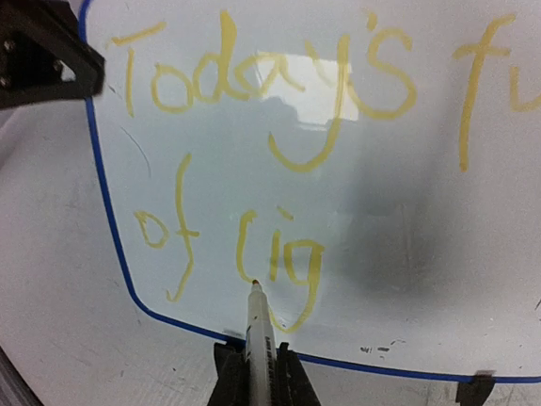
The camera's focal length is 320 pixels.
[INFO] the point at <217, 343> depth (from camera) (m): 0.180
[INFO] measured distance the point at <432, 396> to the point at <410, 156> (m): 0.165
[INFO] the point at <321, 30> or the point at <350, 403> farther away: point at <350, 403>
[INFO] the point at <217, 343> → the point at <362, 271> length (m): 0.098
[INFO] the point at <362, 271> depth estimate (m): 0.143
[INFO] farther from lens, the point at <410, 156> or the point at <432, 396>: point at <432, 396>
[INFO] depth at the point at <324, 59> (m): 0.111
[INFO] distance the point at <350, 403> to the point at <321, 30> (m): 0.212
